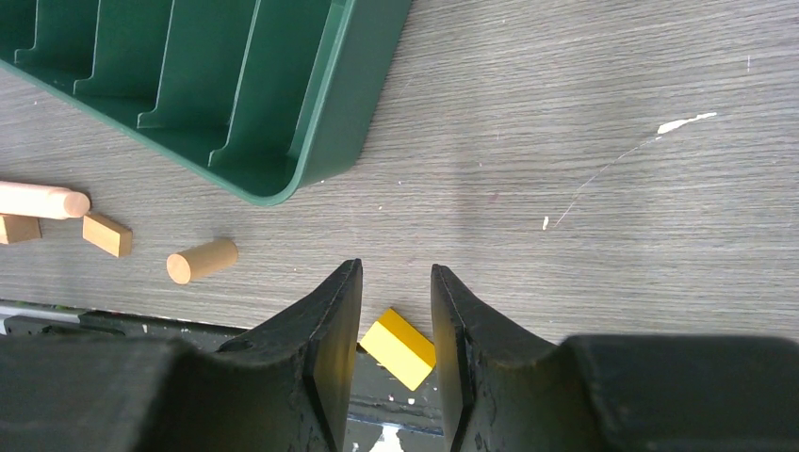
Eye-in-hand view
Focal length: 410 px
In standard pixel coordinates, does the wooden cylinder at (195, 263) have a smaller x-coordinate than the small yellow block at (398, 346)?

yes

Would moving the small yellow block at (398, 346) a bit to the right, as the camera sees it, bring it sideways closer to the wooden cylinder at (195, 263)?

no

Ignoring the half of the frame that the part of the dark green plastic compartment tray at (251, 49) is missing from, which half remains to look at, right or left?

left

